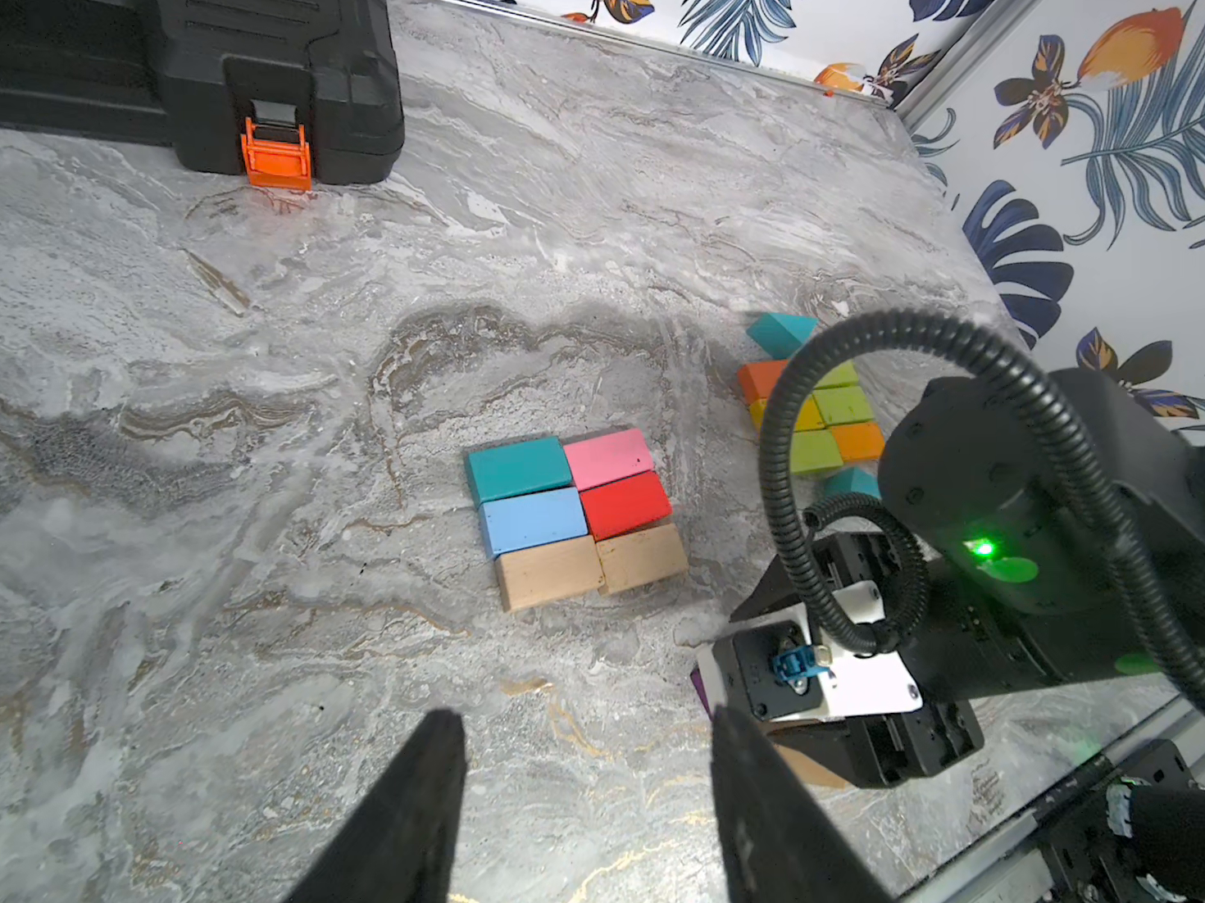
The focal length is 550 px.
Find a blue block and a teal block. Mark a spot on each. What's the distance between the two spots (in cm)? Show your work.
Blue block: at (539, 519), depth ≈ 32.6 cm
Teal block: at (523, 467), depth ≈ 33.5 cm
Offset across the image ≈ 3.0 cm
Depth offset = 33.5 − 32.6 = 0.9 cm
Distance = √(offset across the image² + depth offset²) = √(3.0² + 0.9²) = 3.1 cm
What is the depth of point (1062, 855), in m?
0.375
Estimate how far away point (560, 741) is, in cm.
29.6
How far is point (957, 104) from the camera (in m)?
0.747
